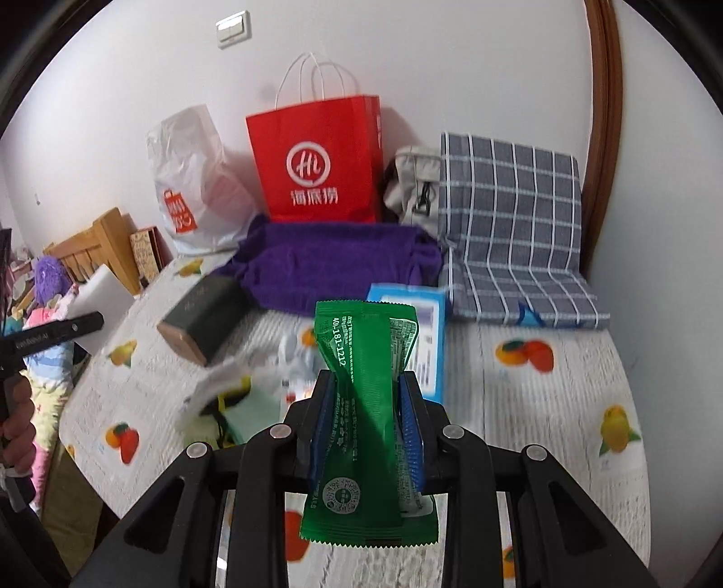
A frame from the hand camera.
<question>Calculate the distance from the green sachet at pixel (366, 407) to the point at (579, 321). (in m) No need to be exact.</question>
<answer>0.36 metres.</answer>
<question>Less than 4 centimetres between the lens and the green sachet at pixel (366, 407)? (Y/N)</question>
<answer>N.</answer>
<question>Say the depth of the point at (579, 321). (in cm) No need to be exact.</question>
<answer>31 centimetres.</answer>
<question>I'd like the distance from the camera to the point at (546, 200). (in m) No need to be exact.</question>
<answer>0.37 metres.</answer>
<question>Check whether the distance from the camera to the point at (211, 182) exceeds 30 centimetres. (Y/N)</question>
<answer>Y.</answer>
